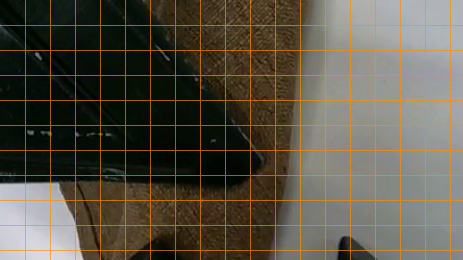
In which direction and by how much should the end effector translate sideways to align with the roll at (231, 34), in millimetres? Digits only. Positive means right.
-4
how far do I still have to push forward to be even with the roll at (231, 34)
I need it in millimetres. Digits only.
46
